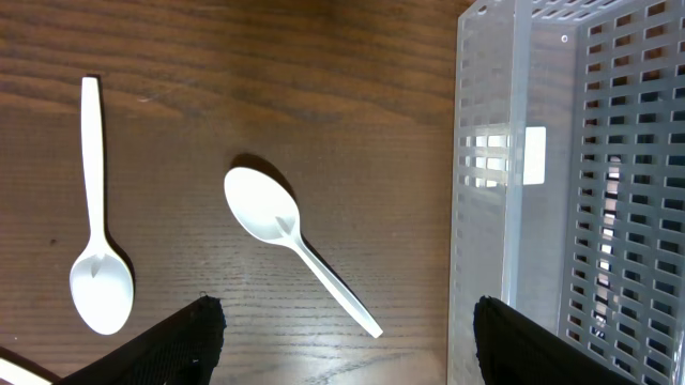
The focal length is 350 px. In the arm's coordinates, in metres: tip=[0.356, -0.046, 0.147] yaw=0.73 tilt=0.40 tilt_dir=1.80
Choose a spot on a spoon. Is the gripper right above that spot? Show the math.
Spoon: pixel (262, 204)
Where the gripper would land: (299, 219)
Error right in the picture ≈ -0.025 m
Error up in the picture ≈ 0.011 m
Picture right, in the arm's axes = (cos(yaw), sin(yaw)) = (cos(0.73), sin(0.73)) = (0.745, 0.667)
Picture up, in the arm's axes = (-sin(yaw), cos(yaw)) = (-0.667, 0.745)
Move = error right × picture right + error up × picture up = -0.025 × (0.745, 0.667) + 0.011 × (-0.667, 0.745) = (-0.026, -0.008) m
Target = tip + move = (0.356, -0.046) + (-0.026, -0.008) = (0.330, -0.054) m
Length of the move = √((-0.026)² + (-0.008)²) = 0.027 m
Lined up (within 0.02 m)? 0.027 ≥ 0.02, so no
